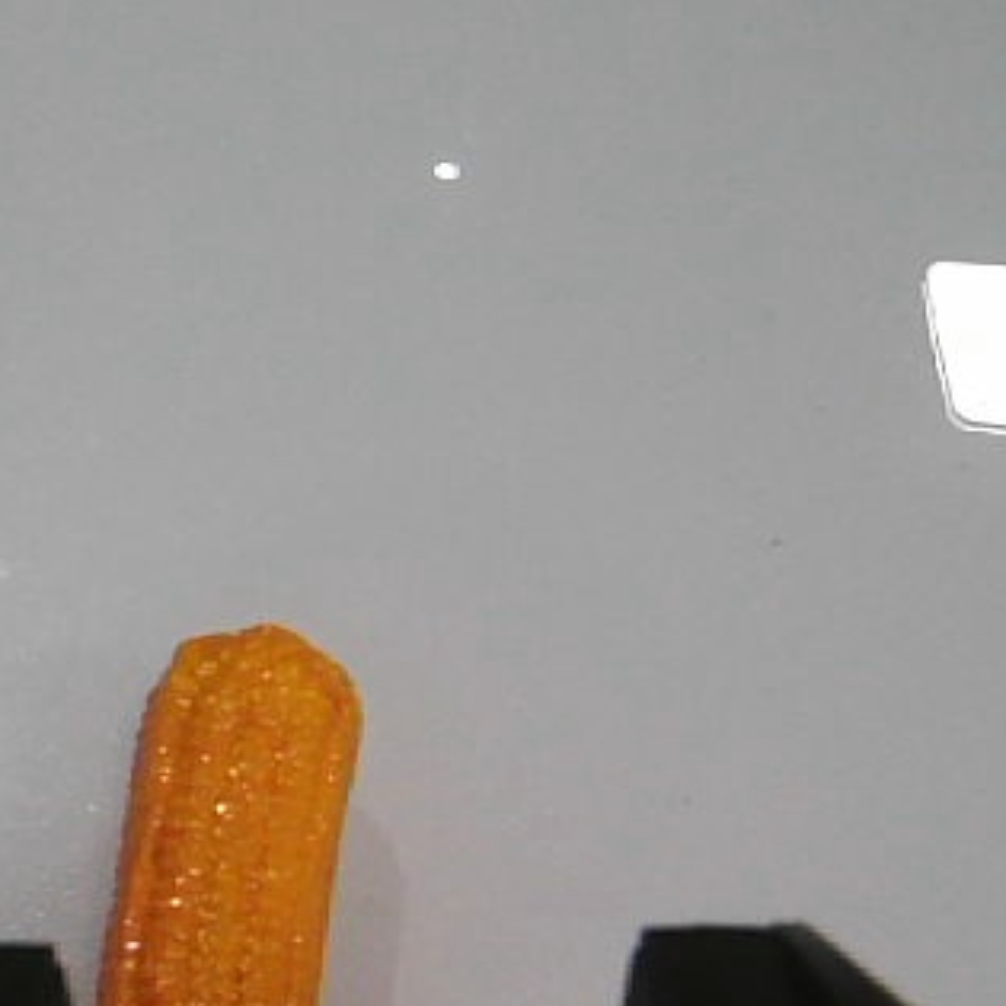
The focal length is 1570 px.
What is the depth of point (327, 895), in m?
0.30
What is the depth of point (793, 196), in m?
0.48
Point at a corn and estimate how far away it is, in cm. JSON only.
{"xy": [247, 742], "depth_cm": 30.9}
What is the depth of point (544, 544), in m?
0.40
